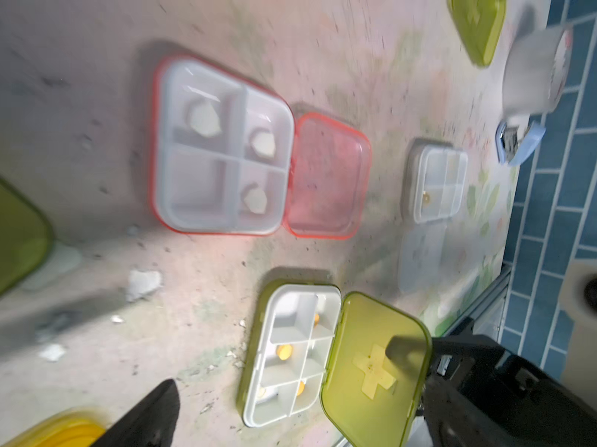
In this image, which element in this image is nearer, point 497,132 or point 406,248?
point 406,248

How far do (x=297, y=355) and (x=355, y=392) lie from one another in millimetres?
54

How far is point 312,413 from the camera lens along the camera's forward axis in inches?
8.48

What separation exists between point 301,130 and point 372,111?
70 millimetres

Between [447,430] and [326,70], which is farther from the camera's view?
[326,70]

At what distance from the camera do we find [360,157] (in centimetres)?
19.7

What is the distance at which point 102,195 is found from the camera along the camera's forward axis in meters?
0.11

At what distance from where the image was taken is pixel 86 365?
0.11 metres

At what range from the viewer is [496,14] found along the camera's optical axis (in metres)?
0.27

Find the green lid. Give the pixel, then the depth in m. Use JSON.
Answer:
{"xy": [374, 402], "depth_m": 0.165}

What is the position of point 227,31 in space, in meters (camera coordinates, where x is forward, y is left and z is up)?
(0.127, 0.034, 0.086)

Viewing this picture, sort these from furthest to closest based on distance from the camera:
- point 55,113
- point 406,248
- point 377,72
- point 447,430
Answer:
point 406,248, point 377,72, point 55,113, point 447,430

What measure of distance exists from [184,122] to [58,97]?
42 mm

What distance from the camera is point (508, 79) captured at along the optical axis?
33.1cm

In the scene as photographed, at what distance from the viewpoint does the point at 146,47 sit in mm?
109

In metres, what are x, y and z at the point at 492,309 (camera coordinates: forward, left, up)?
(0.503, -0.401, -0.168)

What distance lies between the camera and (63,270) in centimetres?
10.3

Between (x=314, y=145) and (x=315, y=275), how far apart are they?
8.7 centimetres
